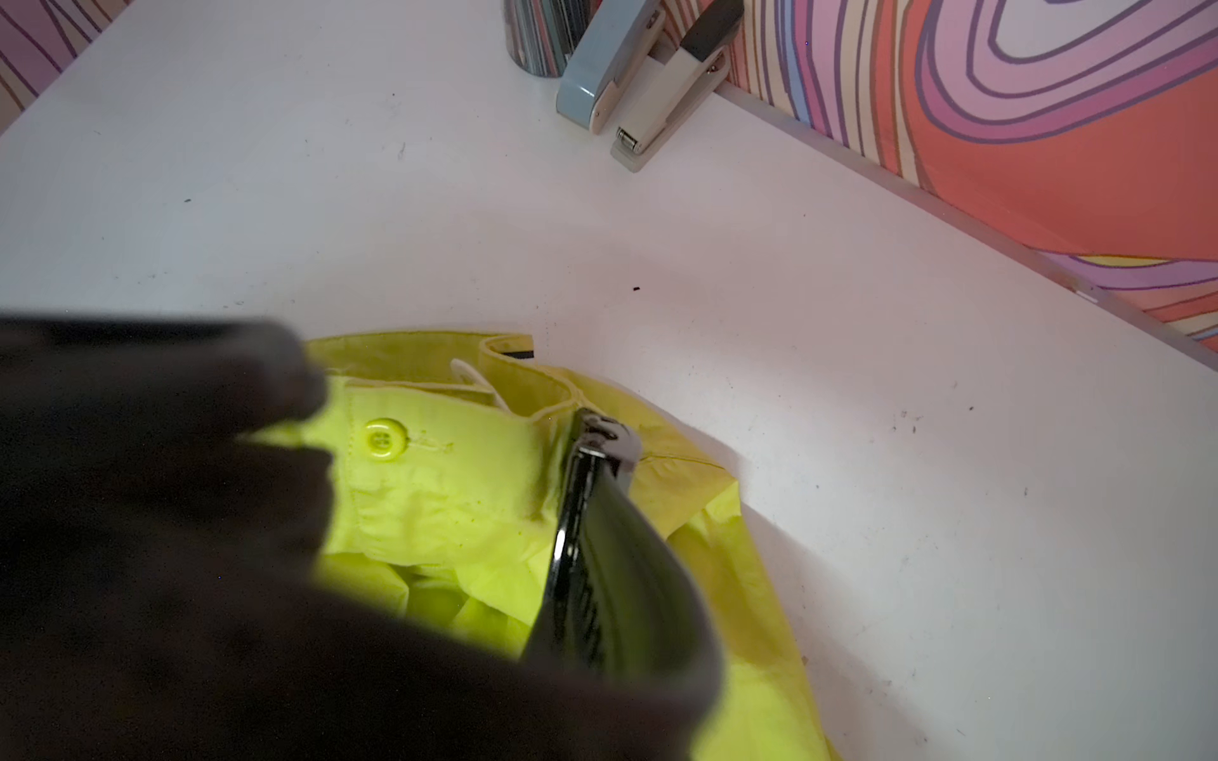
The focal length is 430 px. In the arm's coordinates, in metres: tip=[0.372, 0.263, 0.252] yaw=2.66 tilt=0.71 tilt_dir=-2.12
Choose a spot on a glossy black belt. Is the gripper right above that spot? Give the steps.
Glossy black belt: pixel (606, 559)
Going straight down, the gripper lands at: (574, 530)
Gap right in the image ≈ 0.001 m
Gap up in the image ≈ 0.015 m, after correcting for the viewing angle (in raw pixels, the point is below the landing spot)
Image right, in the arm's axes = (cos(yaw), sin(yaw)) = (cos(2.66), sin(2.66)) = (-0.886, 0.463)
Image up, in the arm's axes = (-sin(yaw), cos(yaw)) = (-0.463, -0.886)
Move = gap right × image right + gap up × image up = 0.001 × (-0.886, 0.463) + 0.015 × (-0.463, -0.886) = (-0.008, -0.013) m
New position = tip + move = (0.372, 0.263) + (-0.008, -0.013) = (0.364, 0.250) m
Distance to move = √((-0.008)² + (-0.013)²) = 0.015 m
Lined up (within 0.02 m)? 0.015 < 0.02, so yes
